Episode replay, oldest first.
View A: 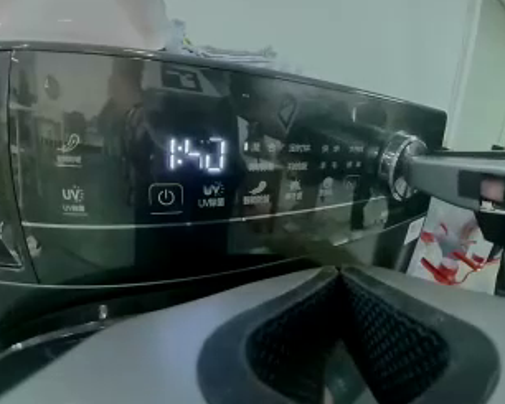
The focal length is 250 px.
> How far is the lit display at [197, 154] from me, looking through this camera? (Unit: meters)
0.141 meters
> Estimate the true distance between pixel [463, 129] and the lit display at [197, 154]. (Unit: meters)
2.419 meters
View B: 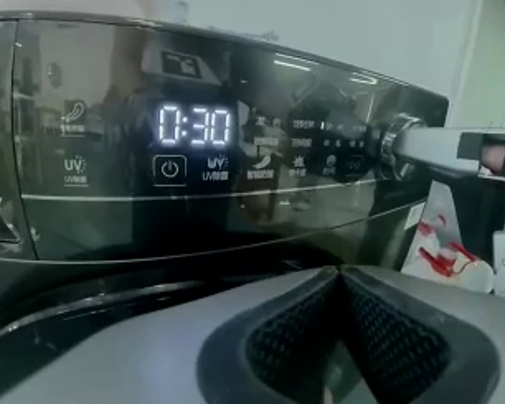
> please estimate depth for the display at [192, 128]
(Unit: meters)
0.136 meters
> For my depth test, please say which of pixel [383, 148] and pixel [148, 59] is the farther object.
pixel [383, 148]
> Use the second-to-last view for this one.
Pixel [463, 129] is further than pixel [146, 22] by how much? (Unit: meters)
1.410 meters
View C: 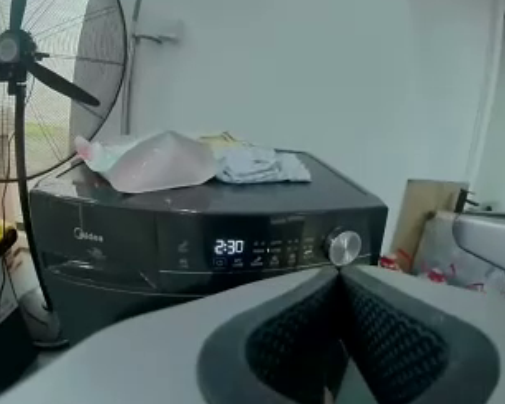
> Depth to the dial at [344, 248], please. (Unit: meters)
0.394 meters
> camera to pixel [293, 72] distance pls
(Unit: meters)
0.966 meters
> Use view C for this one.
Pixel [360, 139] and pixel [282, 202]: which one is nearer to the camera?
pixel [282, 202]
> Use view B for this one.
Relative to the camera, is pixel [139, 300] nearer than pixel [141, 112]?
no
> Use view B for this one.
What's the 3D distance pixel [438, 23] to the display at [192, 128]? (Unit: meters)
1.609 meters
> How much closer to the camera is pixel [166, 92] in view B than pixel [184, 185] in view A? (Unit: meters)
0.021 meters
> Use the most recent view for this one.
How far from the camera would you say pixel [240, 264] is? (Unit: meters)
0.382 meters
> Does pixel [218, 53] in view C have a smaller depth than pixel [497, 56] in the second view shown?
yes
